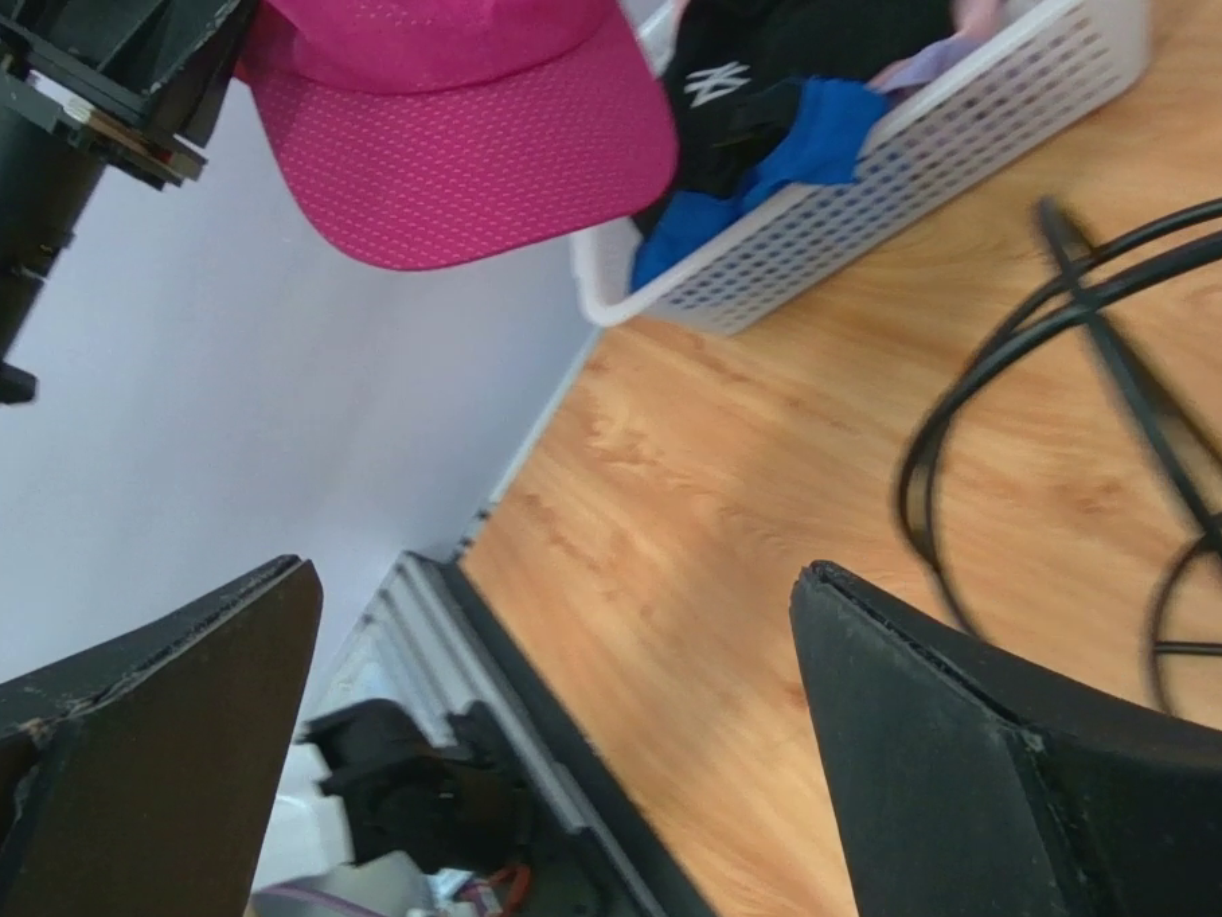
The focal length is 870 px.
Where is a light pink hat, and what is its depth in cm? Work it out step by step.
Pixel: (469, 125)
Edge pixels: (268, 135), (674, 135)
Size in pixels = 674 - 268 = 406 px
True size ≈ 17.4 cm
Depth = focal length × true size / size in pixels = 870 × 17.4 / 406 = 37.3 cm
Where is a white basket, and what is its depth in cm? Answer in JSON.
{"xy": [1061, 62], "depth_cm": 41.1}
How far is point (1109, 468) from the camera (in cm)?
38.7
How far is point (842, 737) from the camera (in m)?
0.123
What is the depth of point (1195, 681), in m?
0.335
